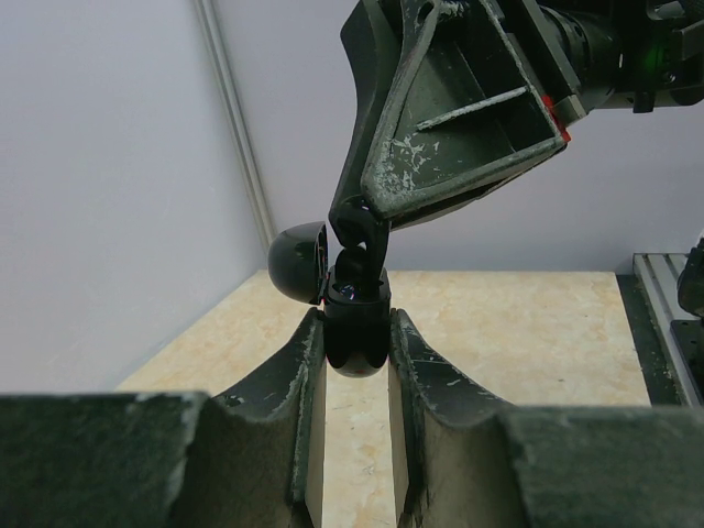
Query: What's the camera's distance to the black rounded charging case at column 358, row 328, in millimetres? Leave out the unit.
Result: 123
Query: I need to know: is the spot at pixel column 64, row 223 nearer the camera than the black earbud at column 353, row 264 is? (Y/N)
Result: N.
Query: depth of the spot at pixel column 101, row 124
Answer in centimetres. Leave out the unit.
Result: 63.5
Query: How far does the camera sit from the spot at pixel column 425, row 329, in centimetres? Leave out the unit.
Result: 64.3
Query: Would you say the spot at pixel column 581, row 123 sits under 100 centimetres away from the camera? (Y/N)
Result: Y.
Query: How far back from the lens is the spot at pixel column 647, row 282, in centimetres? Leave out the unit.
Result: 64.9
